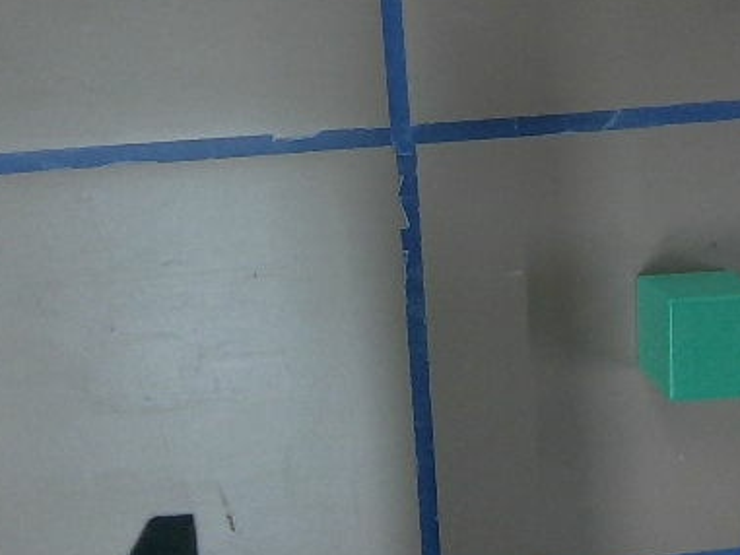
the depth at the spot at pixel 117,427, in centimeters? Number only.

46.8

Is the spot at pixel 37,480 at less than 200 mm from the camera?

no

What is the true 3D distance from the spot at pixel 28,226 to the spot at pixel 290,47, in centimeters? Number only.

15.5

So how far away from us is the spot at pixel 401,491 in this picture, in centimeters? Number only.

47.7

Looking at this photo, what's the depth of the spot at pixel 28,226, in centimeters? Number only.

44.3

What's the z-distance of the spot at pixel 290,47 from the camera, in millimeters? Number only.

424

